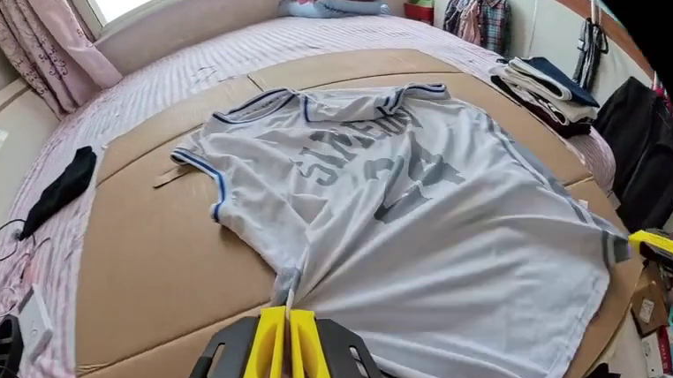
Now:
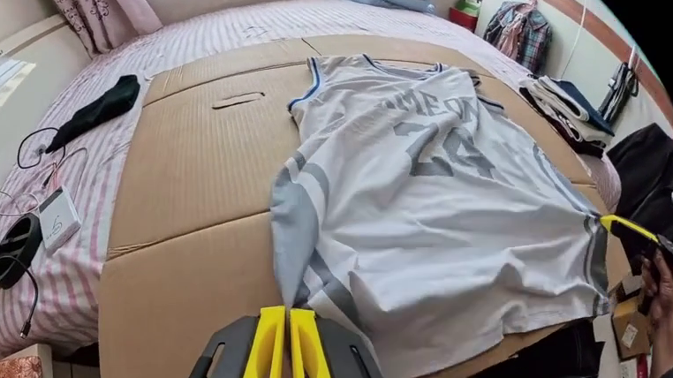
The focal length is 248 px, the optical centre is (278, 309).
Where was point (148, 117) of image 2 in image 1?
[101, 200]
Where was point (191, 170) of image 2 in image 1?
[134, 274]
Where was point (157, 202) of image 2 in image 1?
[109, 316]
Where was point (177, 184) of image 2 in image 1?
[124, 293]
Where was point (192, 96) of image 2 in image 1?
[138, 171]
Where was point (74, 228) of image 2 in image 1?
[48, 335]
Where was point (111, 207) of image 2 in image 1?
[74, 314]
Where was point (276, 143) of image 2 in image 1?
[213, 230]
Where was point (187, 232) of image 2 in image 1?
[136, 353]
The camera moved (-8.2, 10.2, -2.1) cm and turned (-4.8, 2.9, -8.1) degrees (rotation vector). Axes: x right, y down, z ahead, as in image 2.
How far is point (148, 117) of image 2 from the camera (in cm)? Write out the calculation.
In image 1: (101, 200)
Lens distortion: too large to triangulate
Estimated depth: about 40.9 cm
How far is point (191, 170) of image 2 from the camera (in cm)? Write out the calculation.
In image 1: (134, 274)
Lens distortion: too large to triangulate
Estimated depth: about 32.6 cm
